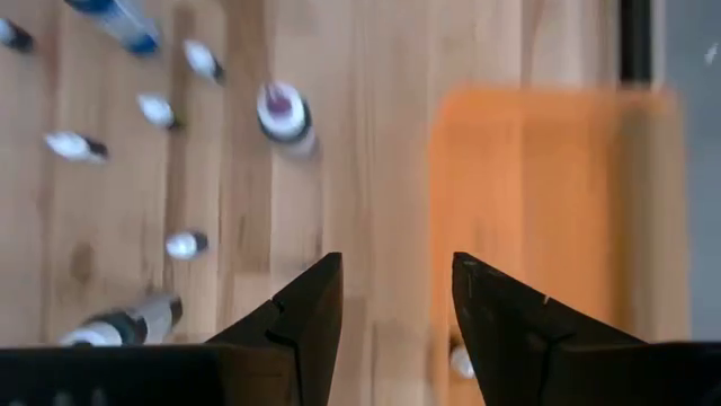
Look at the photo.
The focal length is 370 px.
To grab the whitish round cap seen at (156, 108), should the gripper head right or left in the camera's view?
Left

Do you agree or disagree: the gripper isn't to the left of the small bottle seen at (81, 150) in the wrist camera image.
Agree

